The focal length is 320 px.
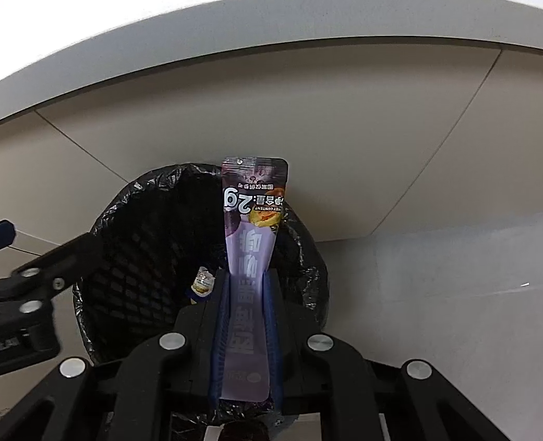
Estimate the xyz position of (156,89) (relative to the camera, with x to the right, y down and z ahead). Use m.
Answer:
(-0.085, -0.098, 0.216)

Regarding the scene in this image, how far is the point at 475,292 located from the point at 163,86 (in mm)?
996

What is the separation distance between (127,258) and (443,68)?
0.409 meters

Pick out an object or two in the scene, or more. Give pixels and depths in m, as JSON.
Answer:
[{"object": "thin purple packet", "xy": [253, 227], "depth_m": 0.127}]

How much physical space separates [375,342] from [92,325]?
75.6 centimetres

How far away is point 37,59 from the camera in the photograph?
0.139 meters

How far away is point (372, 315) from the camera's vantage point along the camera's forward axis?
2.812 feet

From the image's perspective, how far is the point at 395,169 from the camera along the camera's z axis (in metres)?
0.394

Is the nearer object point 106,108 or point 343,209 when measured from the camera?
point 106,108

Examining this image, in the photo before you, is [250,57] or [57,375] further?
[250,57]

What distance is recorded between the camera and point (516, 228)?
33.63 inches

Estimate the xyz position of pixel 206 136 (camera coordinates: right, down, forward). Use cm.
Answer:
(-6.0, -7.8, 29.0)

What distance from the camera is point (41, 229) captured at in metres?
0.581

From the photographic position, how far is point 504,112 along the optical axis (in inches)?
10.09

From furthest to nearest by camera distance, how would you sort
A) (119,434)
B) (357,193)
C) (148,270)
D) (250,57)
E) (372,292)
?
(372,292), (357,193), (148,270), (250,57), (119,434)

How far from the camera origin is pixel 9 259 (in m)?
0.549

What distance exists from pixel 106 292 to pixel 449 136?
44.8 cm

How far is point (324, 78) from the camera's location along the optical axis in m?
0.219
